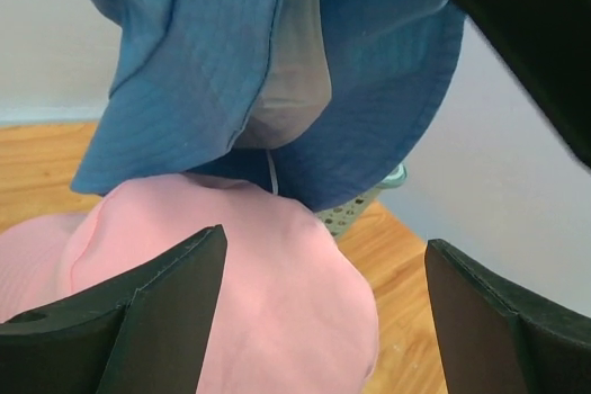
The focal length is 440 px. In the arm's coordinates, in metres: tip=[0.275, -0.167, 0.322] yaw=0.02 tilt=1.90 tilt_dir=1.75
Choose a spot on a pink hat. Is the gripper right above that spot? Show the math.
Pink hat: at (263, 306)
Spot straight below the gripper: (324, 242)
Error right in the image: about -0.002 m
Error up in the image: about 0.023 m (as if seen from straight overhead; perspective puts the point's pixel below the landing spot)
Image right, in the arm's axes = (cos(yaw), sin(yaw)) = (cos(0.02), sin(0.02)) = (1.000, 0.020)
Image up, in the arm's axes = (-sin(yaw), cos(yaw)) = (-0.020, 1.000)
Move = error right * image right + error up * image up = -0.002 * (1.000, 0.020) + 0.023 * (-0.020, 1.000) = (-0.002, 0.023) m
Goal = tip + move = (0.275, -0.167) + (-0.002, 0.023) = (0.273, -0.144) m
Distance to move = sqrt((-0.002)^2 + 0.023^2) = 0.023 m
Lined up (within 0.02 m)? 0.023 >= 0.02, so no
